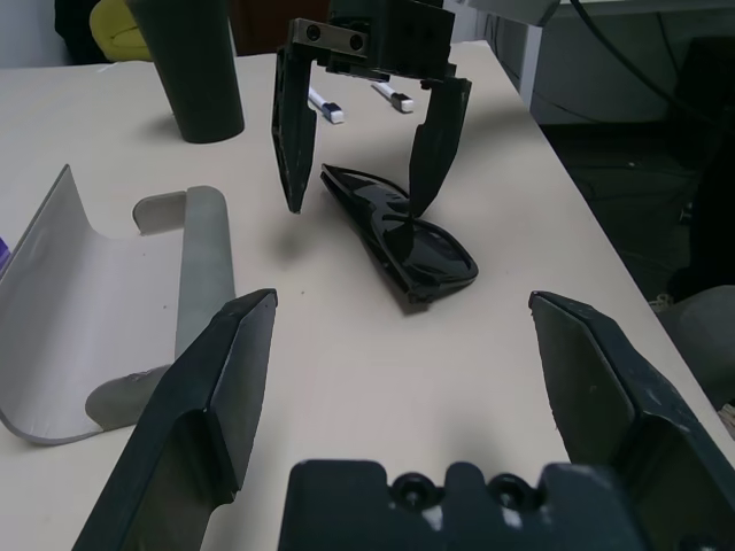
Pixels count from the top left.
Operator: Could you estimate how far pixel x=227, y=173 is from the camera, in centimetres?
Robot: Pixel x=227, y=173 sits about 36.1 centimeters away.
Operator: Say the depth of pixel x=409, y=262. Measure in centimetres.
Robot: Depth: 22.6 centimeters.
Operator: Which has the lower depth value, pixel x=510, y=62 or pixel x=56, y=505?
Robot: The closer one is pixel x=56, y=505.
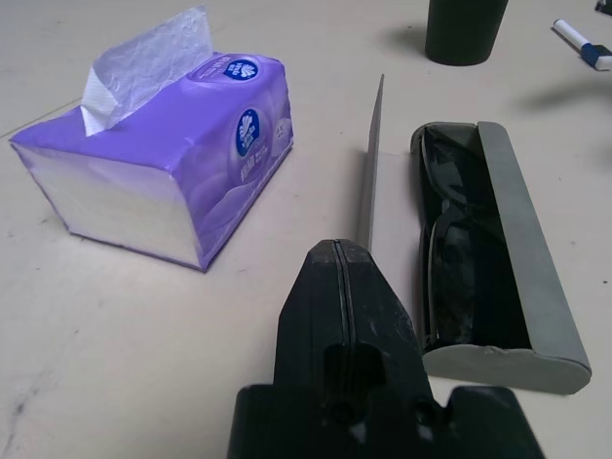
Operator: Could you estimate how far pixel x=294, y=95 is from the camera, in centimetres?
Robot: Pixel x=294, y=95 sits about 33.0 centimeters away.
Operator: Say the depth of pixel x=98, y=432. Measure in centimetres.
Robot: Depth: 14.3 centimeters.
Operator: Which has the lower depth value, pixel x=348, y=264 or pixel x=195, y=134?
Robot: The closer one is pixel x=348, y=264.
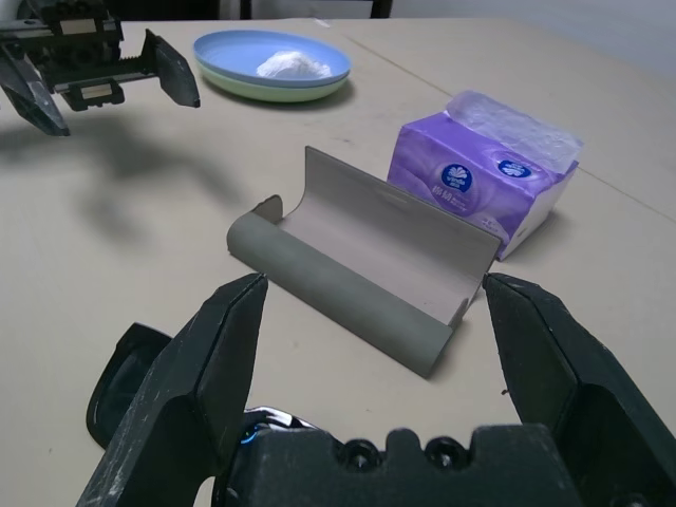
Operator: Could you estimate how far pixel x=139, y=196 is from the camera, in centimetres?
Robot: Pixel x=139, y=196 sits about 31.4 centimeters away.
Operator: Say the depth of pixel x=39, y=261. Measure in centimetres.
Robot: Depth: 25.2 centimeters.
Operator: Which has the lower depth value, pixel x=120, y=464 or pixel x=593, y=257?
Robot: The closer one is pixel x=120, y=464.
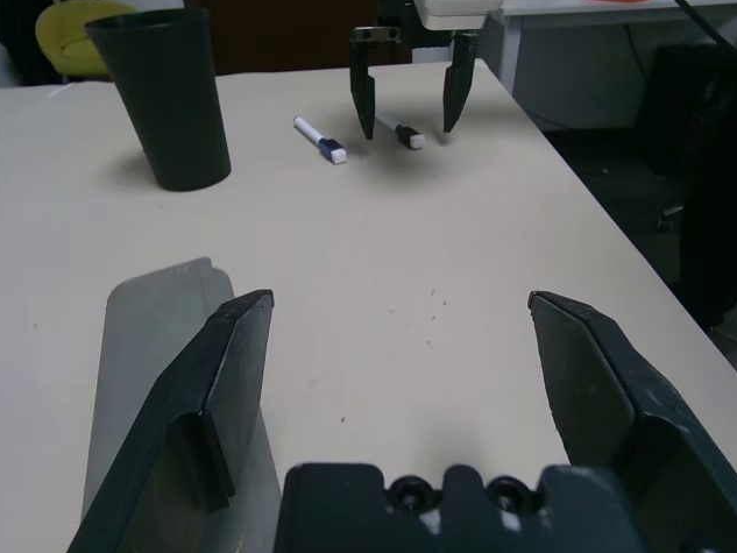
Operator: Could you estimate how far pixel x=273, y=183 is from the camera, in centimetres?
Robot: Pixel x=273, y=183 sits about 36.2 centimeters away.
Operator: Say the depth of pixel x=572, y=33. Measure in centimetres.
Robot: Depth: 200.5 centimeters.
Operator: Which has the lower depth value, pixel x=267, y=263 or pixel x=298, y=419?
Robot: The closer one is pixel x=298, y=419.
